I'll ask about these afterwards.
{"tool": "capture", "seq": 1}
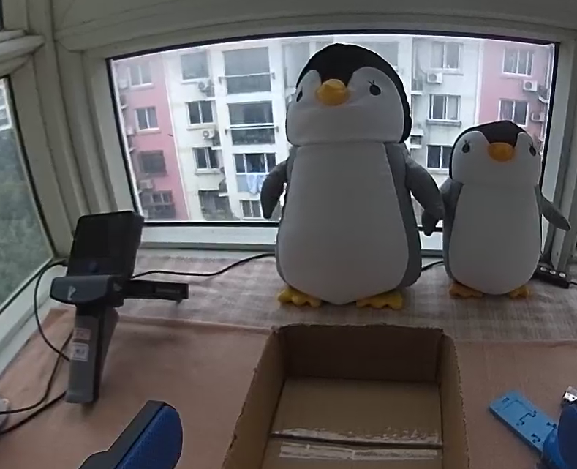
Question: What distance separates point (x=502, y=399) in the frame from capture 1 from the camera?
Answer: approximately 14.5 in

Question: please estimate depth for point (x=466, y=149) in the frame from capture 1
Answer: approximately 18.4 in

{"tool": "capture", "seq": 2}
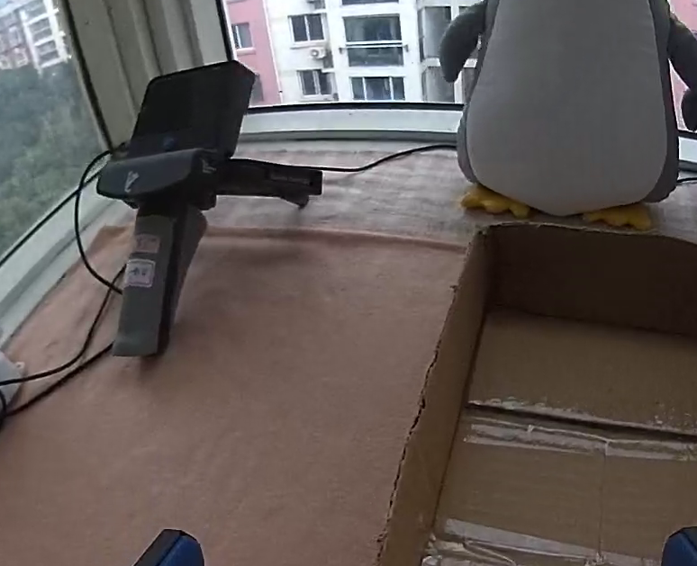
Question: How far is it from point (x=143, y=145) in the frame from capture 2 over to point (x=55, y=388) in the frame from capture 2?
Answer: approximately 7.2 in

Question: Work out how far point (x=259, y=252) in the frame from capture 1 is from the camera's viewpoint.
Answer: approximately 26.3 in

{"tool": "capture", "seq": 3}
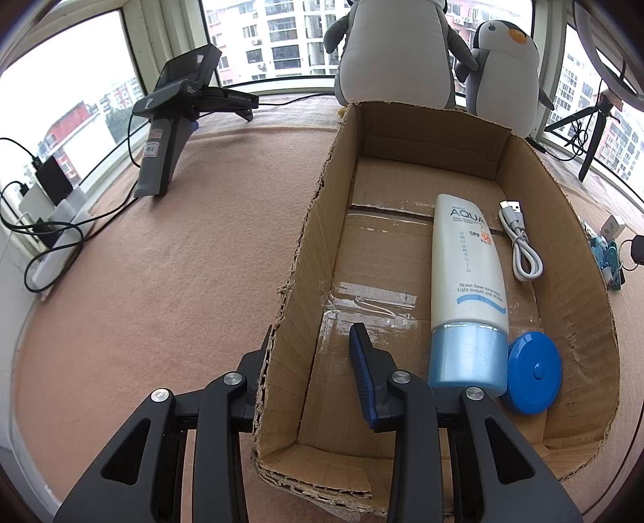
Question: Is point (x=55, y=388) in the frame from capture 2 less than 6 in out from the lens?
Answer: no

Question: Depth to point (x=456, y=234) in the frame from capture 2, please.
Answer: approximately 16.3 in

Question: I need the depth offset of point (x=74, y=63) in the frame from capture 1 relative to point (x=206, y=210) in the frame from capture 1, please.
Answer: approximately -5.6 in

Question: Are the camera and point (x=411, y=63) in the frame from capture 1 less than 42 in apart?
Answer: yes

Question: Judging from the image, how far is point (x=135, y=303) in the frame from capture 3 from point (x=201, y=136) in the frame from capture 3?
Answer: approximately 10.9 in

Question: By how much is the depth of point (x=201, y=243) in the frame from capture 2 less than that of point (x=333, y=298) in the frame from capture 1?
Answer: 2.9 in

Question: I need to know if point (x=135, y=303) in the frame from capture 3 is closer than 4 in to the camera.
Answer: no

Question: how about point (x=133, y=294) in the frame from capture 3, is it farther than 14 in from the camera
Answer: no

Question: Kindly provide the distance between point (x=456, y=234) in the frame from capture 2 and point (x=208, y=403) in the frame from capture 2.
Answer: approximately 8.6 in

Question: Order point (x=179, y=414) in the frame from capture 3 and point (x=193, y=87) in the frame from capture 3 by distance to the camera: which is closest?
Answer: point (x=179, y=414) in the frame from capture 3

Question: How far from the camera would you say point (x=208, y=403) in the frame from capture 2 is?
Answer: approximately 12.5 in

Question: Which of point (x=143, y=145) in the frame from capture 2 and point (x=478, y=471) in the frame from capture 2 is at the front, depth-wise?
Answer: point (x=478, y=471) in the frame from capture 2

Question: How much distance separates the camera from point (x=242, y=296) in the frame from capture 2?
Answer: approximately 15.4 in

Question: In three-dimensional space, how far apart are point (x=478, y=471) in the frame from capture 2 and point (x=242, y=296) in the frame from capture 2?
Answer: approximately 8.5 in

